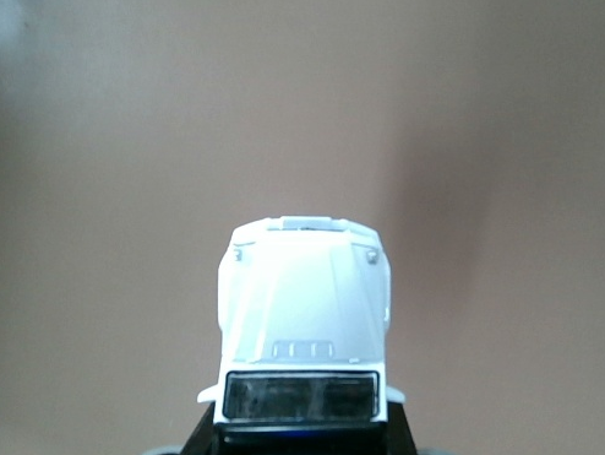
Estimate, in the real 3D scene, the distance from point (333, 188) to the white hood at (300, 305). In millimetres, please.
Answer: 265 millimetres
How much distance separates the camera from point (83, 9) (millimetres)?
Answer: 416 millimetres
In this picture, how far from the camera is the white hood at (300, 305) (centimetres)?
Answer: 12.5 centimetres
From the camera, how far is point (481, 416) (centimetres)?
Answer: 36.7 centimetres
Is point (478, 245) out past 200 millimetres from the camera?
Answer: yep
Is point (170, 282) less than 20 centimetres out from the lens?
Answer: nope
